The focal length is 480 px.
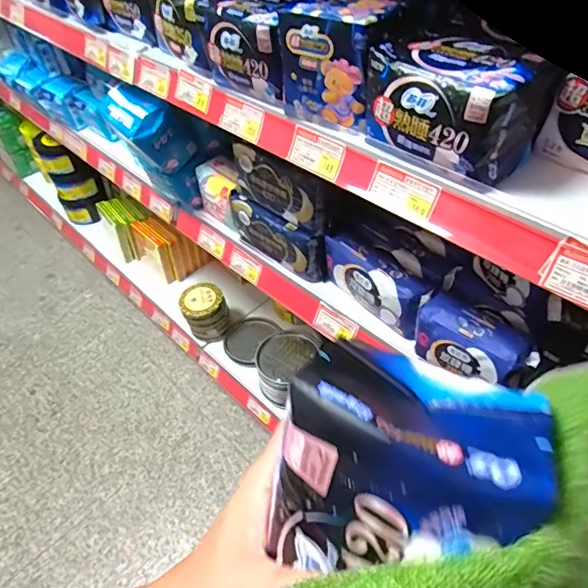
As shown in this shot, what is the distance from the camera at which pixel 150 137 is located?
75.1 centimetres

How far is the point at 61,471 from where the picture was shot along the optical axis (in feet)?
3.523

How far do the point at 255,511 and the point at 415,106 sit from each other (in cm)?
34.6

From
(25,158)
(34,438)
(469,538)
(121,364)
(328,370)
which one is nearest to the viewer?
(469,538)

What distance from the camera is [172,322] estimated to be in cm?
120.5

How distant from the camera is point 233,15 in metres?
0.517

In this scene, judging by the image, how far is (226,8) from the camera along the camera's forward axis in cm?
52.8

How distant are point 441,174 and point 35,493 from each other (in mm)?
1071

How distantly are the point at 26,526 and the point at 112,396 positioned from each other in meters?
0.321

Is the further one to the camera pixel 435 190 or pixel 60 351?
pixel 60 351

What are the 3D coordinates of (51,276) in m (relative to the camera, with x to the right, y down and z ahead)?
(-0.778, -0.056, 1.528)

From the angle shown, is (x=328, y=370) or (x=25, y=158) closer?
(x=328, y=370)

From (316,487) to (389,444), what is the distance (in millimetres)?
34

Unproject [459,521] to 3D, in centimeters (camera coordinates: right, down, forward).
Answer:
(5.4, 7.4, 15.5)

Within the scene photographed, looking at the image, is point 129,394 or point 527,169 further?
point 129,394

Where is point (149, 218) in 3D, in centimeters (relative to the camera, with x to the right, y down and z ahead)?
(-39.5, -20.7, 130.6)

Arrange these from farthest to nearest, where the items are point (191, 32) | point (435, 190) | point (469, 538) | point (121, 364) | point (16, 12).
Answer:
point (121, 364)
point (16, 12)
point (191, 32)
point (435, 190)
point (469, 538)

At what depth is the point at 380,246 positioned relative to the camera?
0.660 meters

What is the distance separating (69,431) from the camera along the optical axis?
1134mm

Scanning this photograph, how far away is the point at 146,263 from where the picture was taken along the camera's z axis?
4.466ft

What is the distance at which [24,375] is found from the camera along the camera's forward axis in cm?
125.2

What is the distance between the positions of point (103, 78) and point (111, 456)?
0.810 meters

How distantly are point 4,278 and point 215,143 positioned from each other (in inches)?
44.39
